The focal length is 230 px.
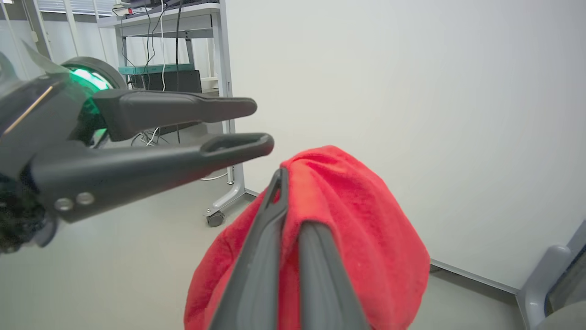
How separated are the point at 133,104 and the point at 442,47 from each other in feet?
1.910

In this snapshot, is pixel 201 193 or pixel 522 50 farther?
pixel 201 193

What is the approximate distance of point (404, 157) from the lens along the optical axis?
0.593 m

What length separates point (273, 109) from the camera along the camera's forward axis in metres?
0.757

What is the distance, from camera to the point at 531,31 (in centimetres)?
38.5

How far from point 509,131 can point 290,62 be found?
1.843 feet

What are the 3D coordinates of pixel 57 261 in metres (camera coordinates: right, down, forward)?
(-0.775, 0.330, 0.703)

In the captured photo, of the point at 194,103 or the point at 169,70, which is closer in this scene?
the point at 194,103

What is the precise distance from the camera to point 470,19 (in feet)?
1.398

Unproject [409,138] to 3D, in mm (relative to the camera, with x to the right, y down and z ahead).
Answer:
(303, -63, 571)

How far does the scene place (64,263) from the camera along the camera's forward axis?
70.0cm

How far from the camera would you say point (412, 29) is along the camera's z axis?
483mm

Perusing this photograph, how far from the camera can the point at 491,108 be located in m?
0.462

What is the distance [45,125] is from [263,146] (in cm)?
10.2

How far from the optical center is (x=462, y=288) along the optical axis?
652mm

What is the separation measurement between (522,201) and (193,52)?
2.611m

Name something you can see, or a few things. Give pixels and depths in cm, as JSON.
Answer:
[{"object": "metal shelf", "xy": [194, 23], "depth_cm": 99.0}]
